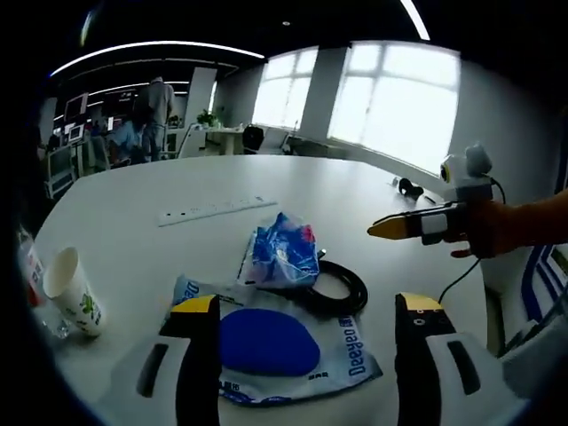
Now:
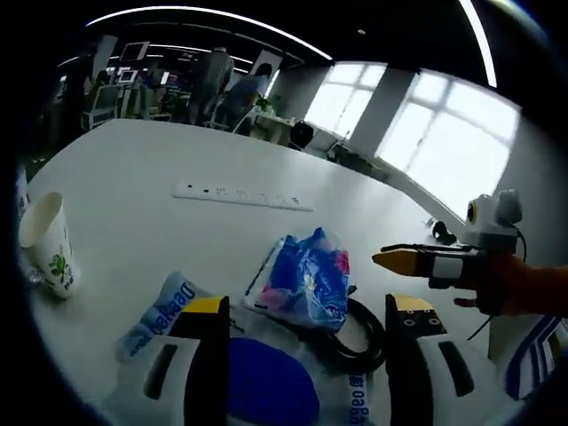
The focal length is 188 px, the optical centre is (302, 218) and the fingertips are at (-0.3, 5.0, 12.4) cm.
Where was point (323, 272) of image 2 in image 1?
[292, 245]
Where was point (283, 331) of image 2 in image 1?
[272, 296]
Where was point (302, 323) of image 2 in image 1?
[284, 286]
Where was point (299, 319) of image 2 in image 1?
[281, 283]
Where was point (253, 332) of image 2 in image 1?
[249, 303]
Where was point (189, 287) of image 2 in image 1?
[193, 284]
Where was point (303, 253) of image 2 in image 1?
[271, 235]
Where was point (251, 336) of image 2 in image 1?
[248, 306]
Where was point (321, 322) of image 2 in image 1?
[298, 280]
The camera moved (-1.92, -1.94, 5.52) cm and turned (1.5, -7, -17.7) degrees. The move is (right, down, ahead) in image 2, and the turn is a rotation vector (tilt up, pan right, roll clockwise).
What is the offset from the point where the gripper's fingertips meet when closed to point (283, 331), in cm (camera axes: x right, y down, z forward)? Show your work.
Same point in image 1: (272, 296)
Lens distortion: too large to triangulate
Depth by eye ≈ 15.1 cm
Right of the camera ≈ -1.7 cm
Down from the camera ≈ 10.5 cm
From the fingertips = (right, down, depth) - fingertips = (-1.7, 10.5, 15.1) - (-0.3, 5.0, 12.4) = (-1.4, 5.5, 2.7) cm
Is that point where the fingertips would close? no
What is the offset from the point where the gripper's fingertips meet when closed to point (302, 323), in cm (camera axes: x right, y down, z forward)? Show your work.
Same point in image 1: (284, 286)
Lens distortion: too large to triangulate
Depth by eye ≈ 15.5 cm
Right of the camera ≈ 0.0 cm
Down from the camera ≈ 9.7 cm
From the fingertips = (right, down, depth) - fingertips = (0.0, 9.7, 15.5) - (-0.3, 5.0, 12.4) = (0.3, 4.7, 3.1) cm
Is that point where the fingertips would close? no
